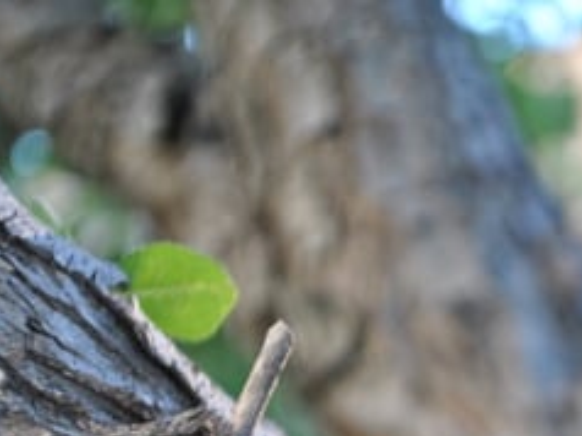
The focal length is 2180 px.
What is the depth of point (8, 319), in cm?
57.3
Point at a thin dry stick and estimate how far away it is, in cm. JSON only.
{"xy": [257, 395], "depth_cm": 59.4}
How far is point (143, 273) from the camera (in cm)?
65.1
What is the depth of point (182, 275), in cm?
65.3
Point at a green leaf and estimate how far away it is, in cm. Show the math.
Pixel: (179, 290)
Opposite edges: (125, 255), (223, 319)
Size in pixels = √((223 - 125)² + (319 - 255)²) = 117 px
True size ≈ 3.5 cm
Depth = focal length · true size / size in pixels = 2180 · 3.5 / 117 = 65.2 cm
